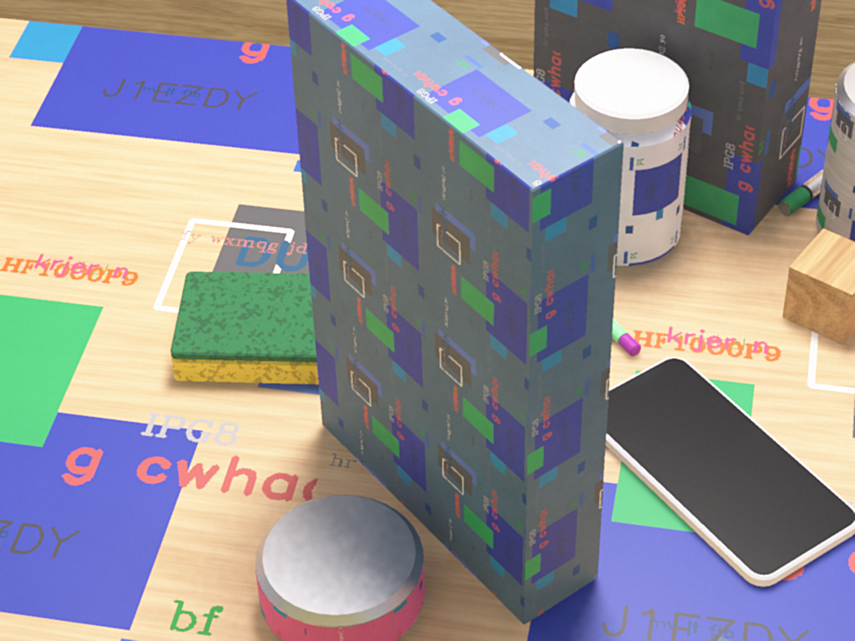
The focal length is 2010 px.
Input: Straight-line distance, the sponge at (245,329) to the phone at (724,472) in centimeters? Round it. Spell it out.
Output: twenty-eight centimetres
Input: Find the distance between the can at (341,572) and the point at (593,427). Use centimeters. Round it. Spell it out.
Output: fifteen centimetres
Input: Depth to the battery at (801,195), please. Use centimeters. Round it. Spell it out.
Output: one hundred twenty-four centimetres
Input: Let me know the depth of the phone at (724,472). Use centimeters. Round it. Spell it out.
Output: one hundred eight centimetres
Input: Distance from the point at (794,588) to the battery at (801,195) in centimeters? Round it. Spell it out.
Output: thirty centimetres
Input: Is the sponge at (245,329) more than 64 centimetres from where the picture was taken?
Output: yes
